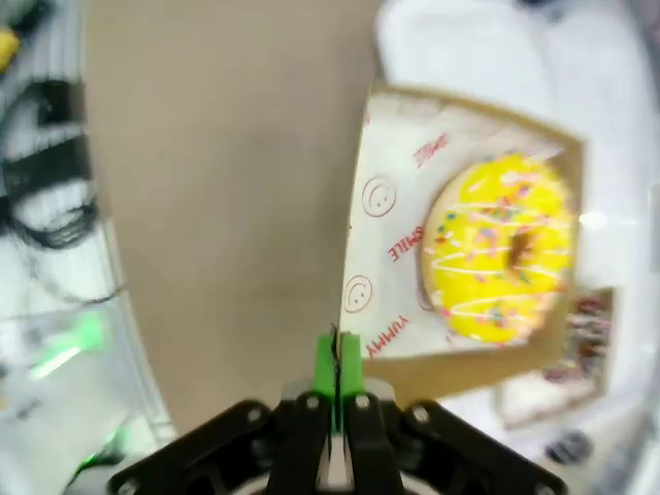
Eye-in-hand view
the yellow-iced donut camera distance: 17.5 cm
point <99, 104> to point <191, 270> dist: 16.7 cm
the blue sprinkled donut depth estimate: blue sprinkled donut not visible
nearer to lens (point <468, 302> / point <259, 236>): point <468, 302>
